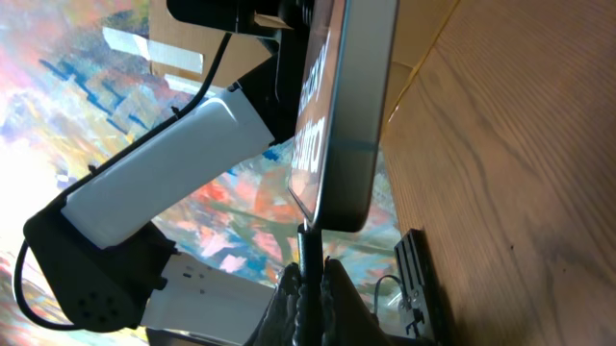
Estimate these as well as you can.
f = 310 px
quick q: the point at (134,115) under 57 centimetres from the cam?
no
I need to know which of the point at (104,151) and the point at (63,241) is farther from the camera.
the point at (104,151)
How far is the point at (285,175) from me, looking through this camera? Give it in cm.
approx. 95.9 centimetres
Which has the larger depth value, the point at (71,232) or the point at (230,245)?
the point at (230,245)
